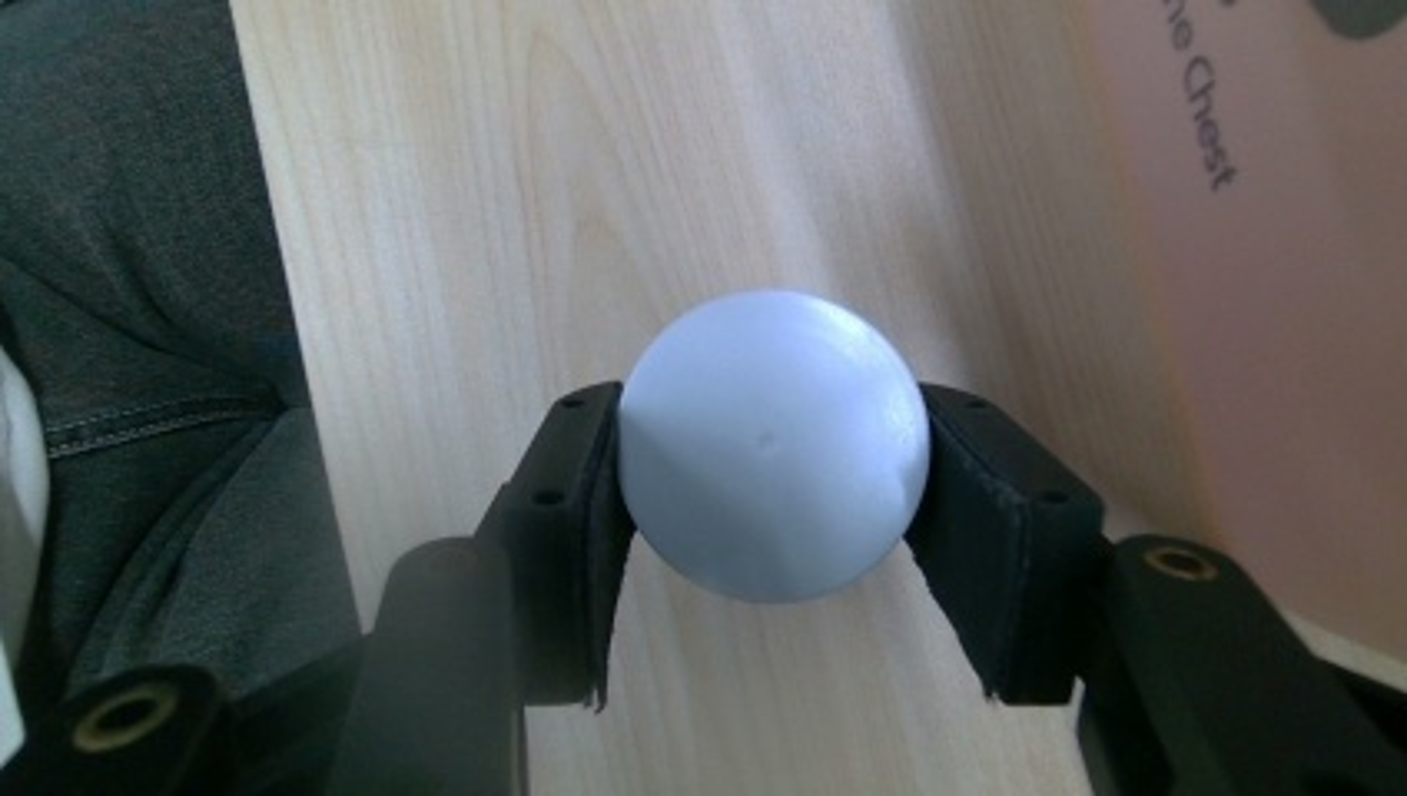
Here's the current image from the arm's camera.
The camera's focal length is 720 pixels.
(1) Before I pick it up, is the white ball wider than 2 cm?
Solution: Yes
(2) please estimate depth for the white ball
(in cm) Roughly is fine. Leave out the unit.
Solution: 8
